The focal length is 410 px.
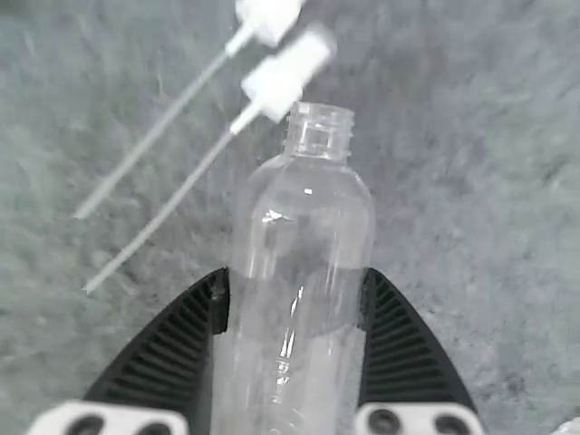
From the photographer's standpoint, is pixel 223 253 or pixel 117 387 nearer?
pixel 117 387

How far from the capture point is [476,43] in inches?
8.72

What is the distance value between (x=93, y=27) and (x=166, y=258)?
0.366 ft

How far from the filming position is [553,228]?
0.804ft

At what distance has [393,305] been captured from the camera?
115mm

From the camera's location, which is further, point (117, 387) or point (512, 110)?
point (512, 110)

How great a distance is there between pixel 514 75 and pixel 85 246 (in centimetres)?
24.2

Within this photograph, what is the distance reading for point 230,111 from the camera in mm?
200

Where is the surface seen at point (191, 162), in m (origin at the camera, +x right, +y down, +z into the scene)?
(-0.052, -0.027, 0.200)

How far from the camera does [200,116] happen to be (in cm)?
19.8

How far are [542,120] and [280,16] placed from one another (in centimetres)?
15.8

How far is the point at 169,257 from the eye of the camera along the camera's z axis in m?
0.203

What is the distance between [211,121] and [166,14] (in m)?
0.052

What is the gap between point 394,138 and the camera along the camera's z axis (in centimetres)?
22.0

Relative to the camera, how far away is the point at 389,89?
0.706ft

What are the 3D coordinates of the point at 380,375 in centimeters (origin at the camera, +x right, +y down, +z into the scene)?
(1.8, 3.5, 9.1)
